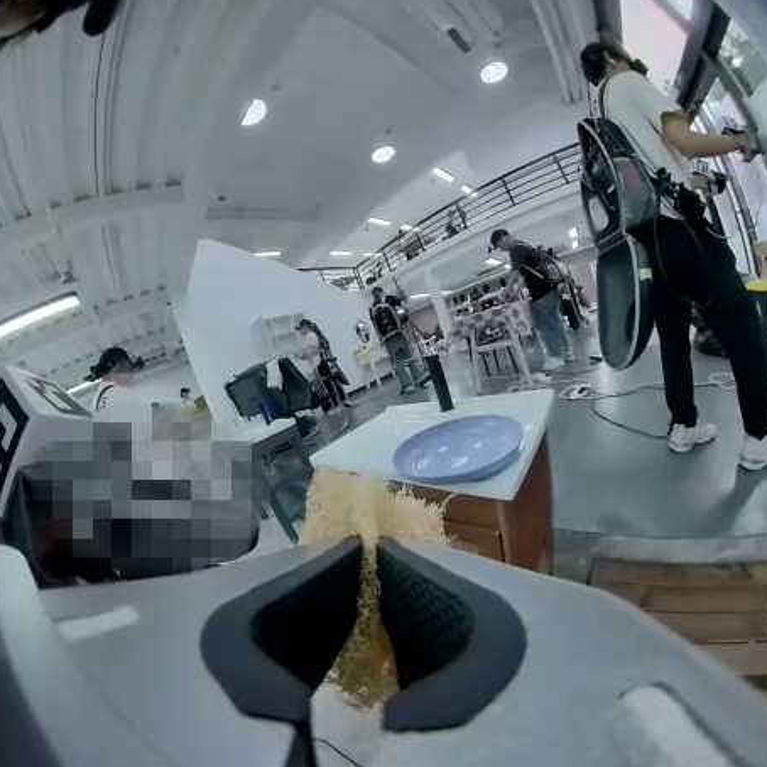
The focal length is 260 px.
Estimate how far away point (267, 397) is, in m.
2.658
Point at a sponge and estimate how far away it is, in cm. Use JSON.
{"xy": [365, 497], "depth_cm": 11.3}
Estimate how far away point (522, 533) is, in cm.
42.2
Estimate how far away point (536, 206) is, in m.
3.438
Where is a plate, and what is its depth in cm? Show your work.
Position in the image: (458, 446)
Endpoints: (391, 458), (522, 442)
Apparent size = √((522 − 391)² + (458 − 442)²) = 132 px
Real size ≈ 23.3 cm
Depth = focal length × real size / apparent size = 260 × 23.3 / 132 = 45.9 cm
